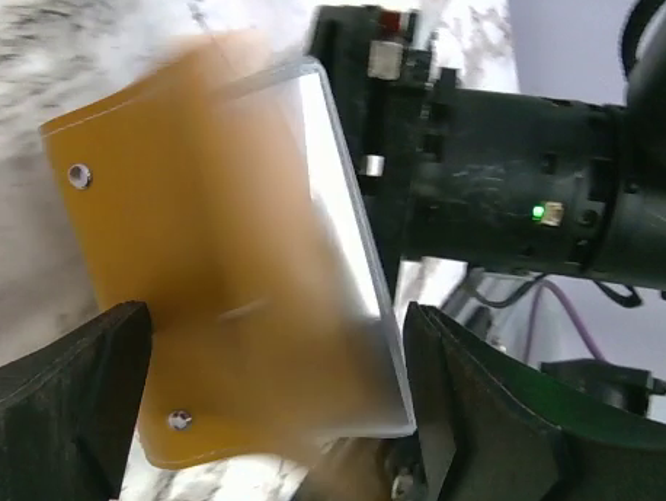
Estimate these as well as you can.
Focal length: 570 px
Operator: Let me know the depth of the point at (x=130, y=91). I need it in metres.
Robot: 0.133 m.
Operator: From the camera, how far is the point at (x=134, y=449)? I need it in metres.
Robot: 0.232 m.
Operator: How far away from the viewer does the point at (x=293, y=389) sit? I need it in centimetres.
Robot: 14.7 cm.
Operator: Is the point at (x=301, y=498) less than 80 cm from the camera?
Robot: Yes.
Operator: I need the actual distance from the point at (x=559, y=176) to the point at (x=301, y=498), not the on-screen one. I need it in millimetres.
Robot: 244 mm.
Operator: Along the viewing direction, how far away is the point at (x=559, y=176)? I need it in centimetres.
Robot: 16.6 cm.
